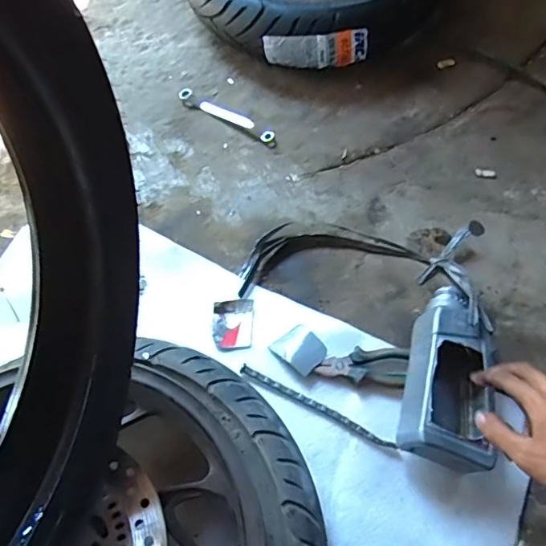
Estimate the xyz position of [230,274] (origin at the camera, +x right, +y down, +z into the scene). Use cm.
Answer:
(-6.2, 0.2, 72.8)

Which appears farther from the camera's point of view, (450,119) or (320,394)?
(450,119)

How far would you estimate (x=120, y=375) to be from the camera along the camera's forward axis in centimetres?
43.9

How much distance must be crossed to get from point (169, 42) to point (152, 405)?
0.72 m

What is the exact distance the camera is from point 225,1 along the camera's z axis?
0.86 m

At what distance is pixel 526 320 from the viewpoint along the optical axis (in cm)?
70.2

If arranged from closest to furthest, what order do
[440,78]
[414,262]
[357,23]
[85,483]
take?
[85,483] < [414,262] < [357,23] < [440,78]

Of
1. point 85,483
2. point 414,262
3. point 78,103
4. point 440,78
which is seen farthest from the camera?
point 440,78

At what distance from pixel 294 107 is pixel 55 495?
71.0 cm

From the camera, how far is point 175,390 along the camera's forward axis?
0.52 m

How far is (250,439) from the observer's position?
21.53 inches

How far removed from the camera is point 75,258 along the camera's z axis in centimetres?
39.7

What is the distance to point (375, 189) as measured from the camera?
31.73 inches

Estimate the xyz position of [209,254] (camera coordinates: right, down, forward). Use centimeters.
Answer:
(-9.4, -2.7, 74.9)

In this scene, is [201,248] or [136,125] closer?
[201,248]

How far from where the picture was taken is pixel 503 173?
0.81m

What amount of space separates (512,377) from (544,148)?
0.52 meters

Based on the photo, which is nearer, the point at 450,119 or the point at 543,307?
the point at 543,307

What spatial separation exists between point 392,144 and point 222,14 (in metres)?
0.36

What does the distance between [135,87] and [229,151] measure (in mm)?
223

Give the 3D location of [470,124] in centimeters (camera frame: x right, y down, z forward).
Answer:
(33.5, -25.3, 86.3)

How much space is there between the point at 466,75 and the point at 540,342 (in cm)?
50.7

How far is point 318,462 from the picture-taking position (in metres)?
0.61
